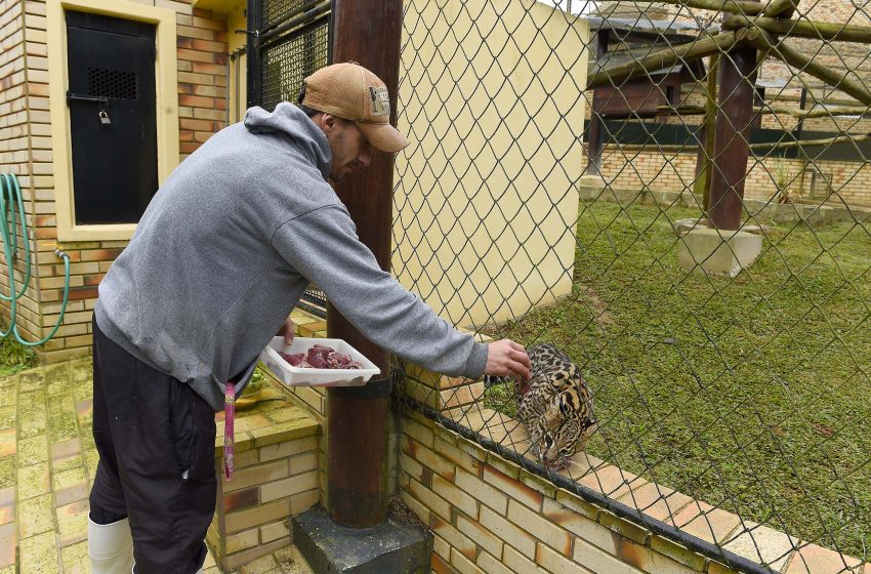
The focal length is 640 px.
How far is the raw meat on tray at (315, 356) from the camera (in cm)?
234.4
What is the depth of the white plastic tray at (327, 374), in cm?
204.9
